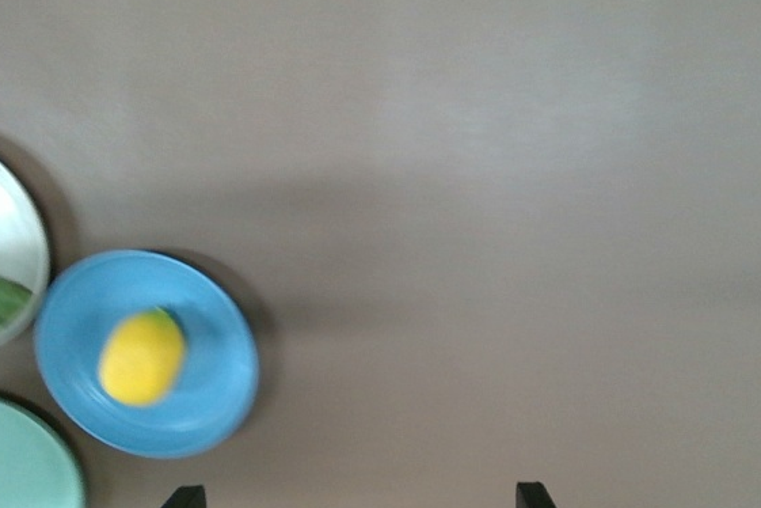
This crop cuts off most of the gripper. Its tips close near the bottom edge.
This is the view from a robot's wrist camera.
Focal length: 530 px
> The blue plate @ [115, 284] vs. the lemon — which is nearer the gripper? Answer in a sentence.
The lemon is the nearer one.
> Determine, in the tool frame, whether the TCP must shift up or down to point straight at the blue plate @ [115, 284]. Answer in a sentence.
Move the gripper up.
